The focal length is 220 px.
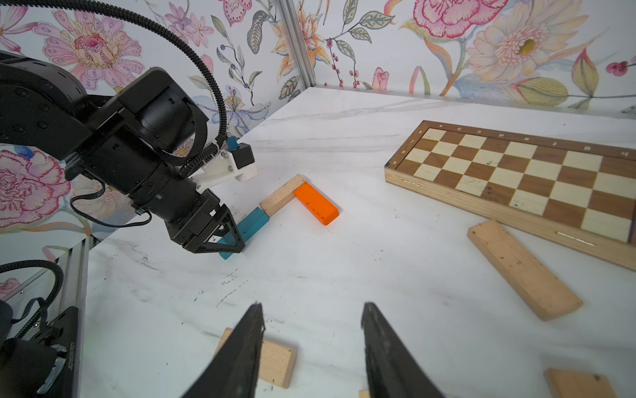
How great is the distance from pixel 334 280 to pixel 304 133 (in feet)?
1.17

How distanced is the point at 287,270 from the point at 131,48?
0.56m

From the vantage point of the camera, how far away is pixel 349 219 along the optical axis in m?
0.33

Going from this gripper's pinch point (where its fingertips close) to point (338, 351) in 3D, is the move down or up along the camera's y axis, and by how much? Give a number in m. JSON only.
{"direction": "down", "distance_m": 0.099}

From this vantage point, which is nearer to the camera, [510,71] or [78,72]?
[510,71]

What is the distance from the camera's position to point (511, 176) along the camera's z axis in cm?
25.6

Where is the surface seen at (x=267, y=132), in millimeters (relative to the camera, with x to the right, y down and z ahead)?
(-117, -147, 604)

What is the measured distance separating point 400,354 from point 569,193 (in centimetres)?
28.5

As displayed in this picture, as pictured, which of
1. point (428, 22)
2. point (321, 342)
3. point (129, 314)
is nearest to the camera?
point (321, 342)

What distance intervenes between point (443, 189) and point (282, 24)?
626 mm

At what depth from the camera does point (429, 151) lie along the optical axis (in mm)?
323

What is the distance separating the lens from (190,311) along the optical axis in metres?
0.30

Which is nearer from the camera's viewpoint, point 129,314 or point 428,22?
point 129,314

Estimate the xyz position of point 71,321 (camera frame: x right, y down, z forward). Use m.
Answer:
(-0.379, 0.194, 0.352)

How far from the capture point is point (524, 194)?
0.24 meters

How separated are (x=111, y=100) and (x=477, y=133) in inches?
17.11

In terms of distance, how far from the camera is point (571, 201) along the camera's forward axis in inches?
8.58

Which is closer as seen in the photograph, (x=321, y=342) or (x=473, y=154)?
(x=321, y=342)

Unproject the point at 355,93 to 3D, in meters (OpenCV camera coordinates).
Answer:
(0.117, -0.237, 0.579)

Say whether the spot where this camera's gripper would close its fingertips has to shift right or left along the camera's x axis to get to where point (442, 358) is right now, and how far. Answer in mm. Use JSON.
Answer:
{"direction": "right", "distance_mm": 115}

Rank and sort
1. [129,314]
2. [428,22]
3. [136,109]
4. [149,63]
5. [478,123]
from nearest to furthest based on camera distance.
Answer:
[136,109], [129,314], [478,123], [428,22], [149,63]

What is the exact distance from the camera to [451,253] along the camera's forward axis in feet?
0.82

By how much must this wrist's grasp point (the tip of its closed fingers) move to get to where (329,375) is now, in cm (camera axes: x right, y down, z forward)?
(1.7, 11.3, 11.5)

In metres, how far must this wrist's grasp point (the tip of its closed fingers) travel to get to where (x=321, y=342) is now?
0.17

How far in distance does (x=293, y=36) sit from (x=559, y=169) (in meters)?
0.66

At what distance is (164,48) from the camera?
51.6 cm

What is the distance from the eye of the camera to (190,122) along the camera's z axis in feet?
0.76
